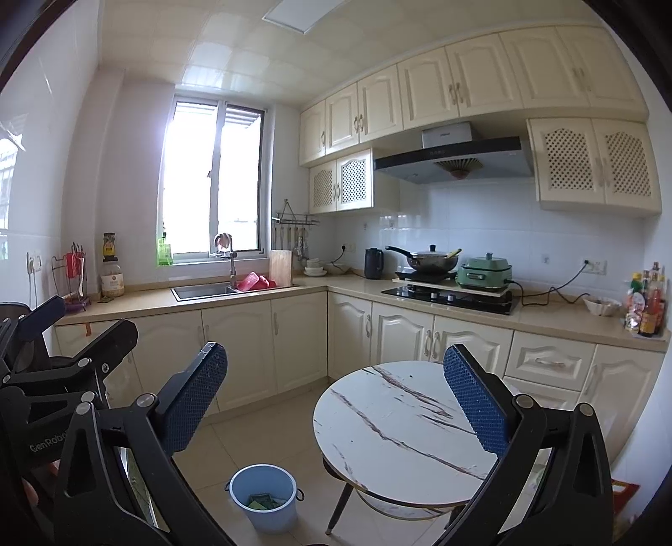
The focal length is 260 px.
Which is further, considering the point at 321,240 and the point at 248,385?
the point at 321,240

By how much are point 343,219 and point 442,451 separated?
226.7 centimetres

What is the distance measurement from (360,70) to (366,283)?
1677 mm

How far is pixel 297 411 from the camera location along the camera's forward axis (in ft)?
5.161

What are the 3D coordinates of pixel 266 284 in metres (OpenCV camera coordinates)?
(-0.464, 0.094, 1.755)

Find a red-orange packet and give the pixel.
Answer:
[624,498]

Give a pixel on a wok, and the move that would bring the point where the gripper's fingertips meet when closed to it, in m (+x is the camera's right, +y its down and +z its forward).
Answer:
(433,261), offset (0.566, -0.090, 1.271)

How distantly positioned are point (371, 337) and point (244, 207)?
59.42 inches

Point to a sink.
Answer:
(206, 290)

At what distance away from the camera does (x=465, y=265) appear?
1191 millimetres

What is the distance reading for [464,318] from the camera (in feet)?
3.563

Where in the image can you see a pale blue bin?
[263, 496]

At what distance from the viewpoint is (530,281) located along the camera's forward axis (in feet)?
4.175

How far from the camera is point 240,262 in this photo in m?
1.960

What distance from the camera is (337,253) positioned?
257.0 centimetres

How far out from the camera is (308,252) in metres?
2.396

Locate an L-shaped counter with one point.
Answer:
(546, 321)

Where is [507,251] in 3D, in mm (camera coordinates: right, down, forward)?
(1112, -122, 1384)

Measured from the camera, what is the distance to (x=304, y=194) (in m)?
2.344

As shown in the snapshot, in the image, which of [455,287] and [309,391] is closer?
[455,287]

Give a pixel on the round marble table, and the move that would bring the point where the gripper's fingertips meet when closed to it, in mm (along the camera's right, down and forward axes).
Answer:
(391, 437), offset (124, 327, 340)

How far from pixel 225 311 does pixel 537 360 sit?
1.592 metres
